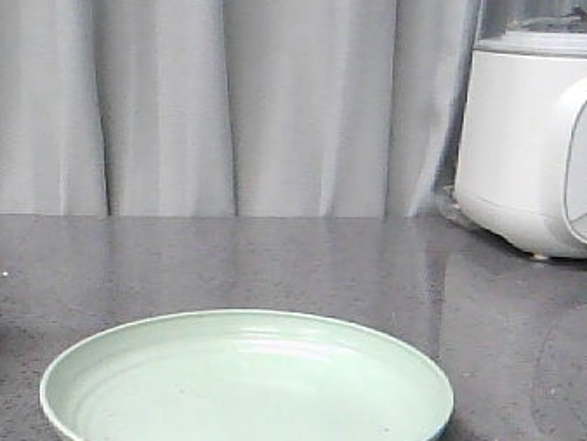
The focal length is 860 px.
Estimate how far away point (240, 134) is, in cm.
86.5
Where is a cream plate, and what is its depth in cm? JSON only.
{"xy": [184, 407], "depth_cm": 43.9}
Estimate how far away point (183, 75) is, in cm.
83.2
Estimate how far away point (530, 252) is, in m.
0.744
